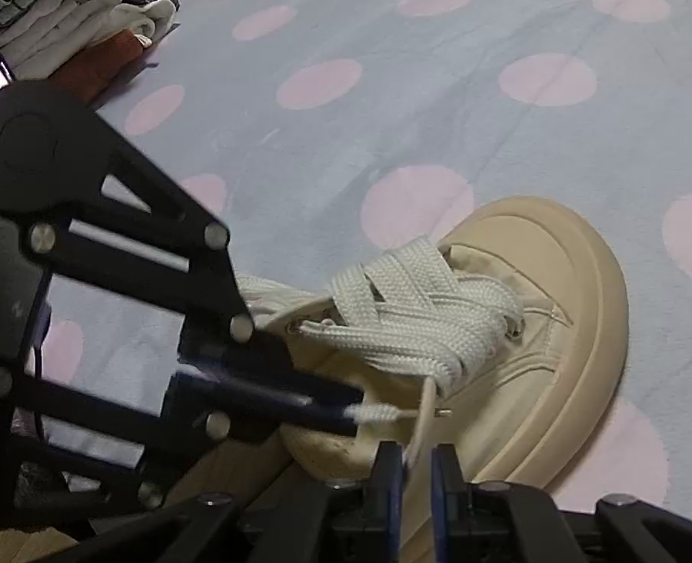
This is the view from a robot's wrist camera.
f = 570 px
Measured from the camera, the closer of pixel [680, 482] and pixel [325, 73] is pixel [680, 482].
As far as I can tell, pixel [316, 424] is 176 mm from the camera.
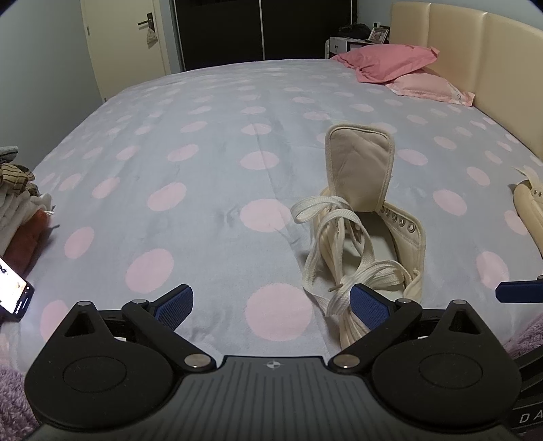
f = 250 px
Measured from the camera, the closer of pixel [239, 207] and pixel [245, 20] is pixel [239, 207].
As far as I can tell, pixel [302, 407] is 47 mm from the camera.
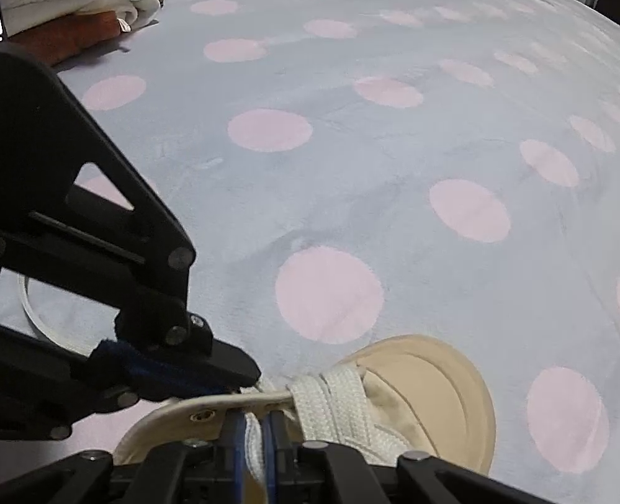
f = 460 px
Measured from the camera, the closer of pixel [3, 388] and pixel [350, 45] is pixel [3, 388].
As far as I can tell, pixel [518, 43] is 688 mm from the camera.
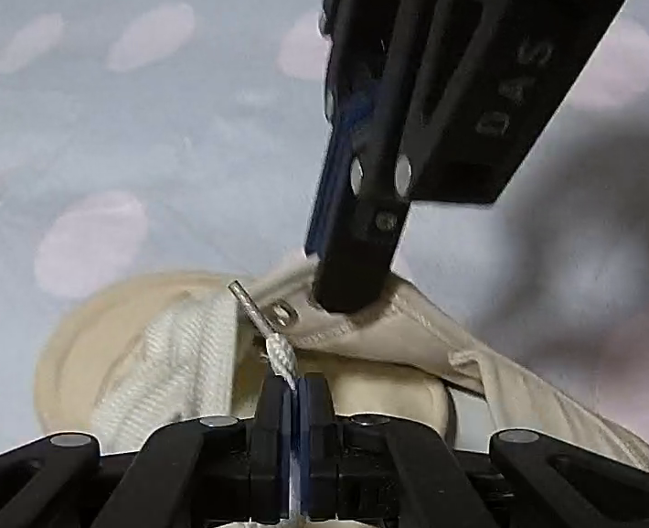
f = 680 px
Measured from the camera, the closer of pixel [233, 250] and pixel [51, 104] is pixel [233, 250].
As far as I can tell, pixel [614, 390] is 238 mm from the camera.
